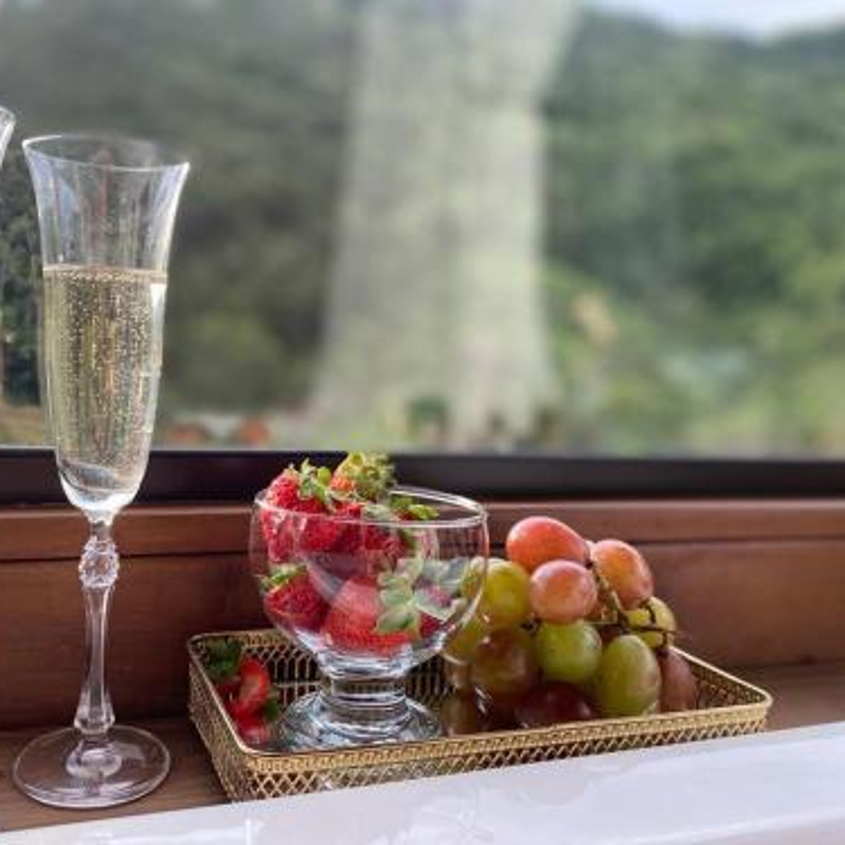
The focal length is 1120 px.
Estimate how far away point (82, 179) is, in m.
0.396
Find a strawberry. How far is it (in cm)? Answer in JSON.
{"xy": [291, 510], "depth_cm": 40.5}
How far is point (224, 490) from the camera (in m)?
0.515
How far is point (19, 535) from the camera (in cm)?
45.4
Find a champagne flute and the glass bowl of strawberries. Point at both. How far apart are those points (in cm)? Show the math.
Champagne flute: at (100, 411), depth: about 40.2 cm
Glass bowl of strawberries: at (363, 591), depth: about 38.9 cm
Offset across the image: about 11.3 cm
Depth offset = 40.2 - 38.9 = 1.3 cm
Straight-line distance = sqrt(offset across the image^2 + depth offset^2) = sqrt(11.3^2 + 1.3^2) = 11.4 cm
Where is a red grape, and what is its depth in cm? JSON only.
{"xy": [544, 541], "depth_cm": 44.7}
